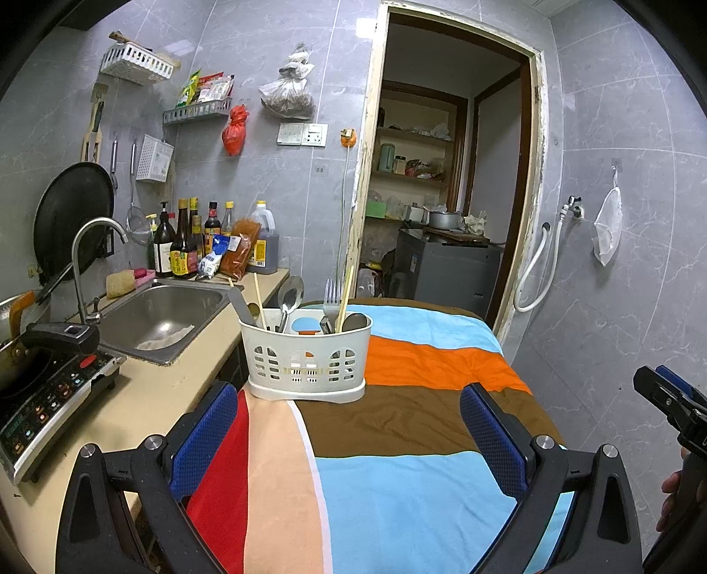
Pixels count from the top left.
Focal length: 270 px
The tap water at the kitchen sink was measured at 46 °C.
> I want to know how far pixel (344, 271) is from the camera. (in mm) Just the number.
1012
> From this vantage point, how far off is pixel (374, 251)? (in mm) Just the number.
2144
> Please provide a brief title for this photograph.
Robot Gripper in a Small Tiled Kitchen
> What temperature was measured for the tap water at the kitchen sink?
46 °C
> Tell me whether the striped cloth at (397, 464) is closer to the camera than the white caddy at (305, 362). True or false?
True
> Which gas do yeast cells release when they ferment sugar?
Yeast cells release carbon dioxide when they ferment sugar.
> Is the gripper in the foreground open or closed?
The gripper is open, with its two jaws spread apart.
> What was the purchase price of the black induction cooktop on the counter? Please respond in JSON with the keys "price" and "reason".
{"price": null, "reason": "The purchase price cannot be determined from the photo."}
> What distance separates the utensils at (289, 300) from the camera? (in mm) Just the number.
394
